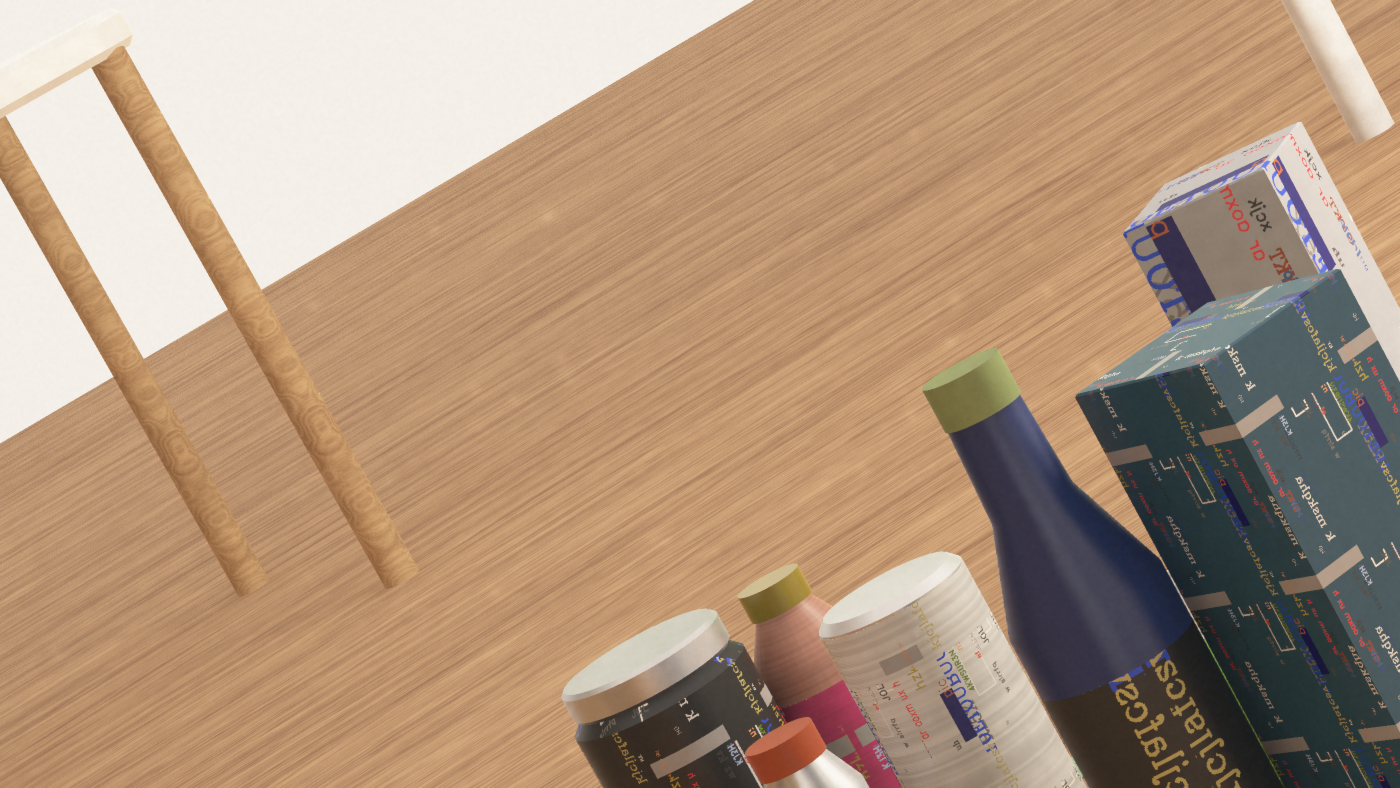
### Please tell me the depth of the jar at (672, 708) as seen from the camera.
6.7 feet.

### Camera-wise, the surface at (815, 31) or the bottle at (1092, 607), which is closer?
The bottle at (1092, 607).

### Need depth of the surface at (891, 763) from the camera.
6.5 feet.

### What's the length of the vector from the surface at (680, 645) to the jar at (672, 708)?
0.1 feet.

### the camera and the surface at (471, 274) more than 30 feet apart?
No.

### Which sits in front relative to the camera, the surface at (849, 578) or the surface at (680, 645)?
The surface at (680, 645).

